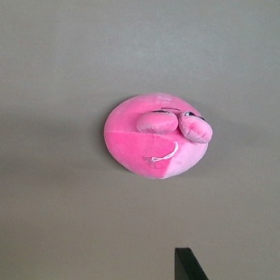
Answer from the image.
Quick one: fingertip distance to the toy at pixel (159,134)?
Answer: 33.4 cm.
